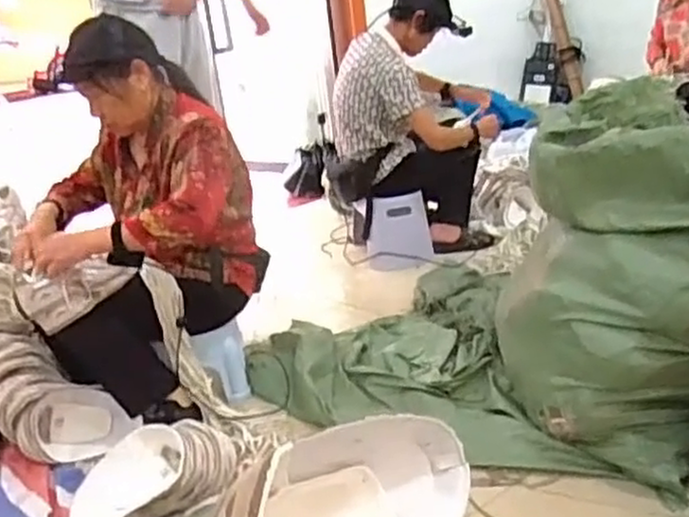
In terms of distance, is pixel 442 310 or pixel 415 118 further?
pixel 415 118

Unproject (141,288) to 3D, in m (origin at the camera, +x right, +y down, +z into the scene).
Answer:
(-0.448, 0.066, 1.592)

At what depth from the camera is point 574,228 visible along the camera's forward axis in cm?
136.8

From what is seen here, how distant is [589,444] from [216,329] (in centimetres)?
86.7

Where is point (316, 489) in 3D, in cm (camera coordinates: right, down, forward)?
(-2.4, 19.5, 60.9)

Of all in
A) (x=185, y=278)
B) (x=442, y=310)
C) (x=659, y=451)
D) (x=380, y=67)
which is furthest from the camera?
(x=380, y=67)

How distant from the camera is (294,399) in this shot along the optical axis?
1.719 m

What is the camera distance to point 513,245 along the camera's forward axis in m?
2.431

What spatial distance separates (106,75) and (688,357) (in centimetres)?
130.9

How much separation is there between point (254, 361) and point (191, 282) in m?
0.371

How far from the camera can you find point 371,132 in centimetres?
243.0

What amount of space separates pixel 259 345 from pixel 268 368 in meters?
0.148

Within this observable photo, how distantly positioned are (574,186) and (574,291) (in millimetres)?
194

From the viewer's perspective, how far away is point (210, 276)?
65.55 inches

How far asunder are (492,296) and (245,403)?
2.346ft

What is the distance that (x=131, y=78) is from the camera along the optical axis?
1617 mm

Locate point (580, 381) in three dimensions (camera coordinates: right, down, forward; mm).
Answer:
(436, 226, 1328)

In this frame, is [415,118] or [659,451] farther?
[415,118]

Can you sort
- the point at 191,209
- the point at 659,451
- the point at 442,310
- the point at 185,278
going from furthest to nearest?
1. the point at 442,310
2. the point at 185,278
3. the point at 191,209
4. the point at 659,451

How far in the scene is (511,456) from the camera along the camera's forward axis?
1577 millimetres

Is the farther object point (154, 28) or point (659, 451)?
point (154, 28)

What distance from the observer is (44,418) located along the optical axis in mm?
1693

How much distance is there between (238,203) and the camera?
5.597ft
